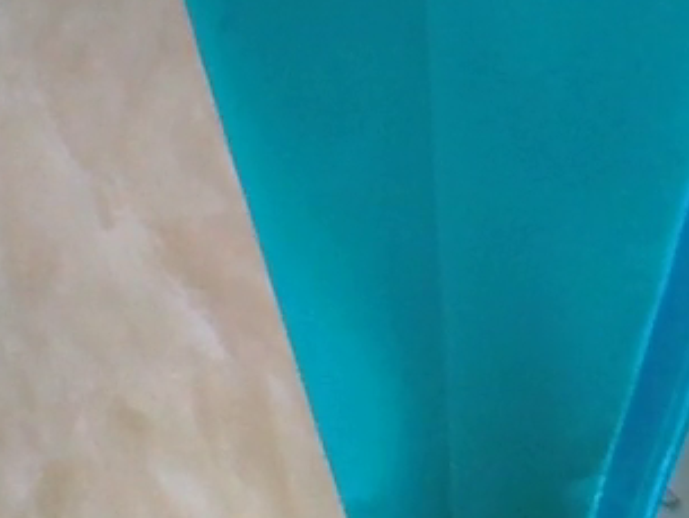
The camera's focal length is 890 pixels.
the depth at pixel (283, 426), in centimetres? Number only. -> 12
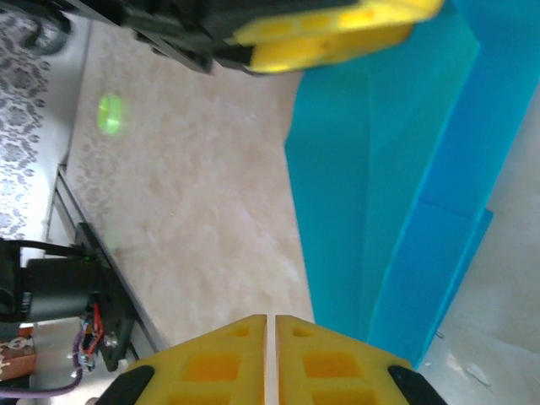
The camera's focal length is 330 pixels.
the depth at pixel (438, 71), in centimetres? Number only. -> 11
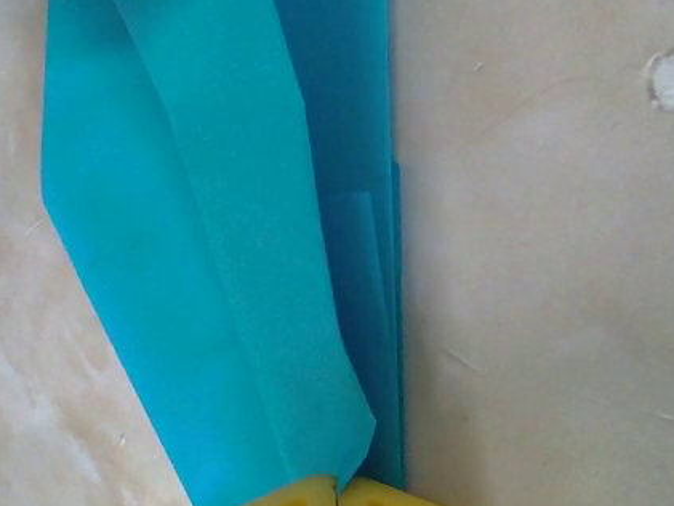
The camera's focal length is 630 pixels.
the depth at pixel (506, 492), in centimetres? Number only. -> 8
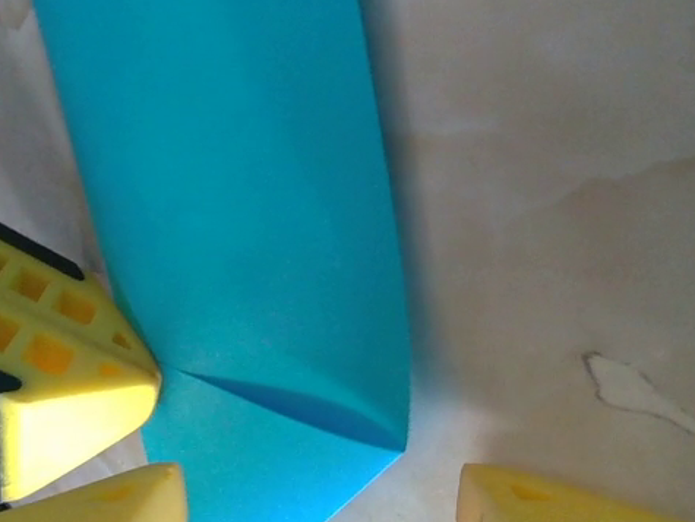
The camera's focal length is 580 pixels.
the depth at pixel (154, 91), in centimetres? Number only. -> 11
